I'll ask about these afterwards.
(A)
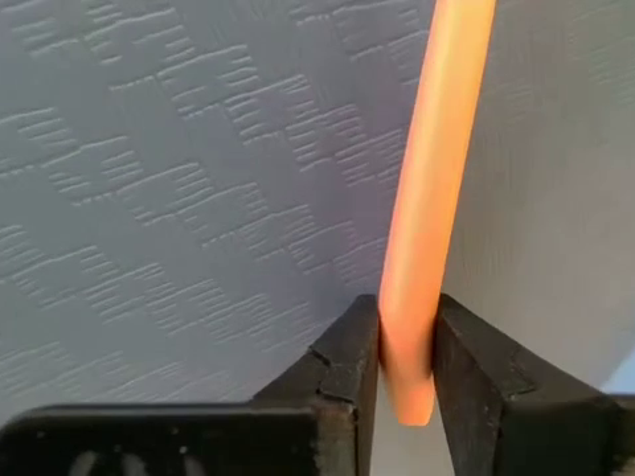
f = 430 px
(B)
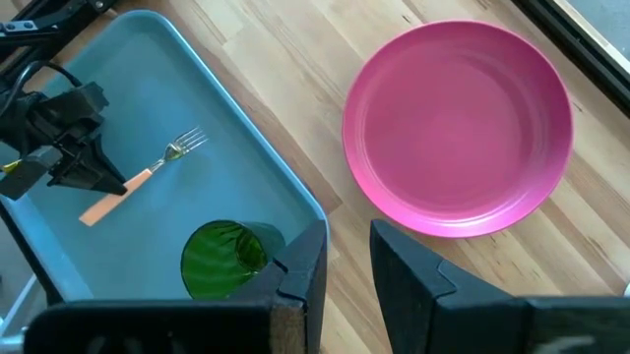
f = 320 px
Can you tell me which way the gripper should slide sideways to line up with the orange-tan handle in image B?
left
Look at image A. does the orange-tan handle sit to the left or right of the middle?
right
